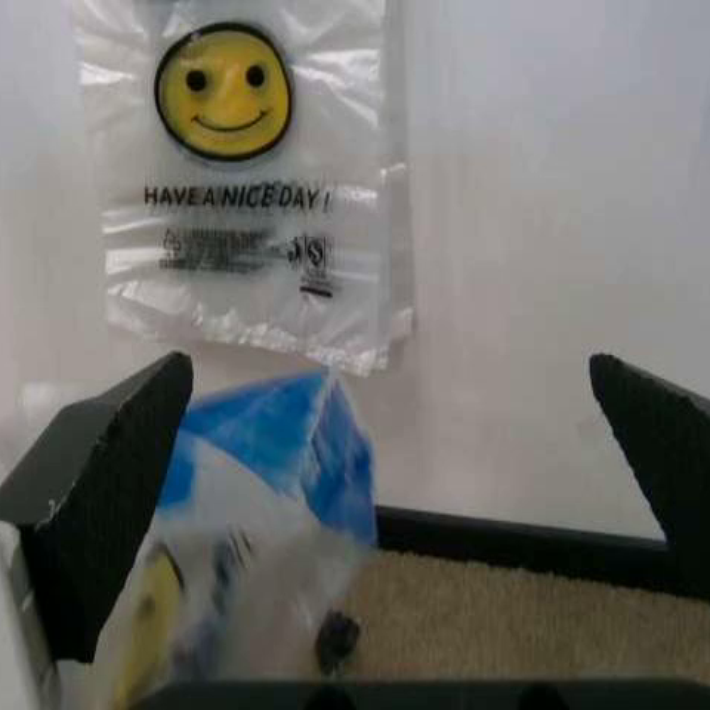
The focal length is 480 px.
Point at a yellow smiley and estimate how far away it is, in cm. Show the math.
Location: (221, 85)
Endpoints: (161, 119), (285, 69)
Span in pixels = √((285 − 161)² + (119 − 69)²) = 134 px
Real span ≈ 12.4 cm
Depth = focal length × real span ÷ span in pixels = 480 × 12.4 ÷ 134 = 44.4 cm
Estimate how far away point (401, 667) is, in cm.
50.0
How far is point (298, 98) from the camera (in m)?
0.415
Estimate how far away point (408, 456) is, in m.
0.551
